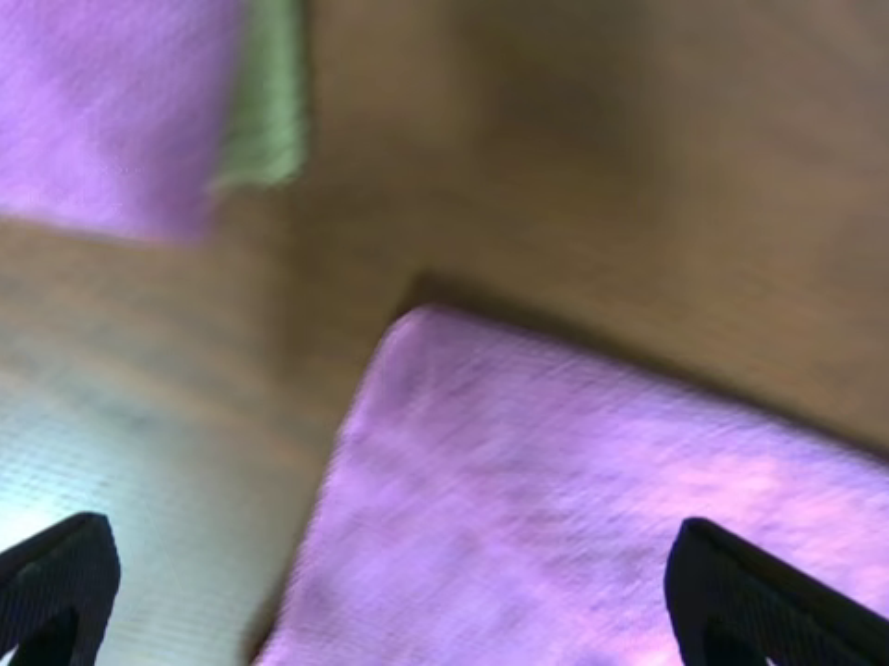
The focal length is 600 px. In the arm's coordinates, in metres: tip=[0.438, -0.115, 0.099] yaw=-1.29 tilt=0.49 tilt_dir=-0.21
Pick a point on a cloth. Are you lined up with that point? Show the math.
Cloth: at (532, 456)
Where the gripper would land: (304, 425)
Gap right in the picture ≈ 0.083 m
Gap up in the picture ≈ -0.013 m
Picture right, in the arm's axes = (cos(yaw), sin(yaw)) = (cos(-1.29), sin(-1.29)) = (0.277, -0.961)
Picture up, in the arm's axes = (-sin(yaw), cos(yaw)) = (0.961, 0.277)
Move = gap right × picture right + gap up × picture up = 0.083 × (0.277, -0.961) + (-0.013) × (0.961, 0.277) = (0.010, -0.083) m
Goal = tip + move = (0.438, -0.115) + (0.010, -0.083) = (0.448, -0.198) m
Length of the move = √(0.010² + (-0.083)²) = 0.084 m
Lined up (within 0.02 m)? 0.084 ≥ 0.02, so no
